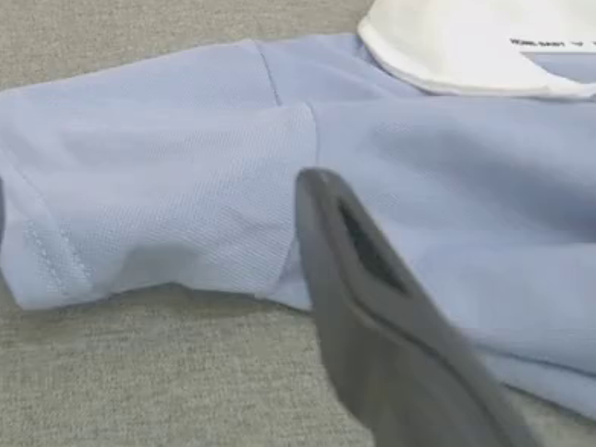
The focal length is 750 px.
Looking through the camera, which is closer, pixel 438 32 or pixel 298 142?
pixel 298 142

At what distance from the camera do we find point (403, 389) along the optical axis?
80mm

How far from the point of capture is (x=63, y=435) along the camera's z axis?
0.632 ft

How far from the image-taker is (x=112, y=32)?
306 millimetres

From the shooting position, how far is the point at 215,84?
0.262m

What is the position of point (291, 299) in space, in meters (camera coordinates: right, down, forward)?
(-0.003, 0.022, 0.228)

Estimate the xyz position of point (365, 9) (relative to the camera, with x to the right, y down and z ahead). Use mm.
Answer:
(30, -98, 343)

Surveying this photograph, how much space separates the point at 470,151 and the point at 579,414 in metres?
0.079

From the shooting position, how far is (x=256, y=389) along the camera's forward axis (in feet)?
0.694

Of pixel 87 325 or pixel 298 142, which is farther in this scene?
pixel 298 142

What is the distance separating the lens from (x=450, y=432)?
0.075 meters

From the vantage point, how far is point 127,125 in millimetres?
234

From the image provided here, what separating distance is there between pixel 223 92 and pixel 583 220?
4.67 inches

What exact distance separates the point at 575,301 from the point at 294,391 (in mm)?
80

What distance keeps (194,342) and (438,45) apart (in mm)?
151

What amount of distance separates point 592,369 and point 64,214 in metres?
0.148

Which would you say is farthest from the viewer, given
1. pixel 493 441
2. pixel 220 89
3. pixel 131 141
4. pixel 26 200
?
pixel 220 89

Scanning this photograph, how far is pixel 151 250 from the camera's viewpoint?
0.210 meters

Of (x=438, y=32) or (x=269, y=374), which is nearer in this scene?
(x=269, y=374)

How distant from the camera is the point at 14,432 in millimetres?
190

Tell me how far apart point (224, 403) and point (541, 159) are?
120 millimetres

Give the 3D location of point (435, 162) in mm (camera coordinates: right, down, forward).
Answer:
(41, -20, 245)

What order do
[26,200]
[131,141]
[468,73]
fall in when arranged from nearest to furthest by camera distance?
[26,200]
[131,141]
[468,73]
